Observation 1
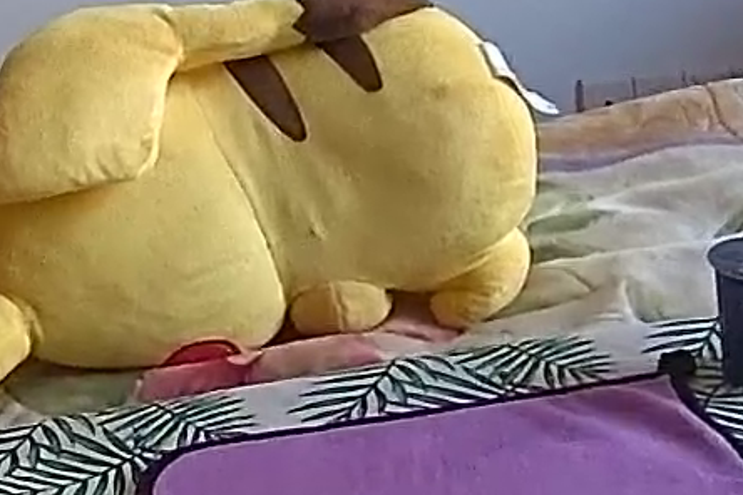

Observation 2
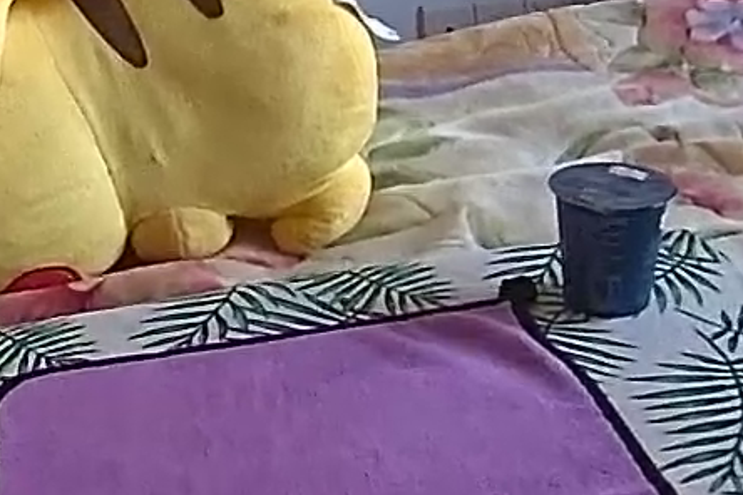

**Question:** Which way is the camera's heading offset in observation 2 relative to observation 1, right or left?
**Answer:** Right.

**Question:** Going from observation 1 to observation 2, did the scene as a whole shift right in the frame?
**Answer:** No.

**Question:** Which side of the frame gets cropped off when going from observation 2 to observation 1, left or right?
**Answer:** Right.

